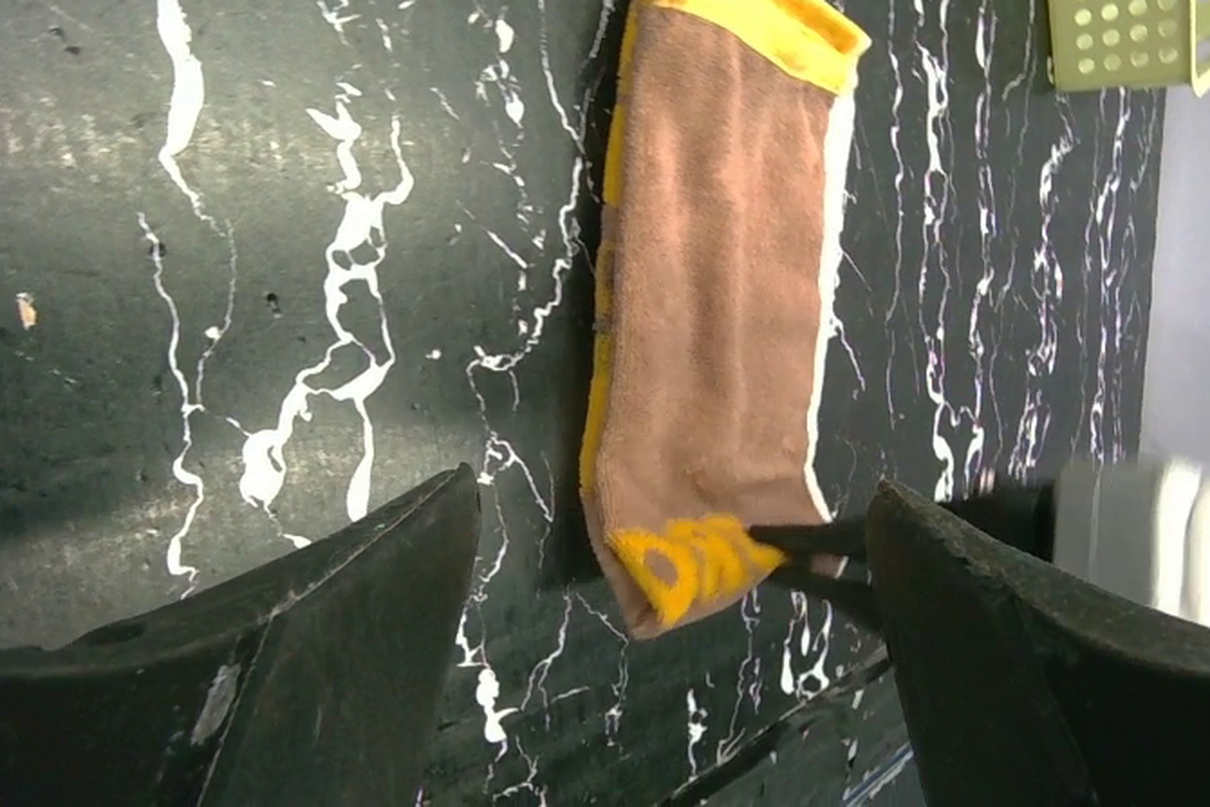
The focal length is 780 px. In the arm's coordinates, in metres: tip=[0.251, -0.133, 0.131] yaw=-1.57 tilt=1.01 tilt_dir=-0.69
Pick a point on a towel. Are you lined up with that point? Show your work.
Towel: at (737, 74)
Where the gripper would land if lowered straight down: (392, 400)
Gap right in the image ≈ 0.126 m
Gap up in the image ≈ 0.107 m
Image right, in the arm's axes = (cos(yaw), sin(yaw)) = (cos(-1.57), sin(-1.57)) = (0.001, -1.000)
Image up, in the arm's axes = (-sin(yaw), cos(yaw)) = (1.000, 0.001)
Move = gap right × image right + gap up × image up = 0.126 × (0.001, -1.000) + 0.107 × (1.000, 0.001) = (0.107, -0.126) m
New position = tip + move = (0.251, -0.133) + (0.107, -0.126) = (0.358, -0.259) m
Length of the move = √(0.107² + (-0.126)²) = 0.165 m
Lined up (within 0.02 m)? 0.165 ≥ 0.02, so no
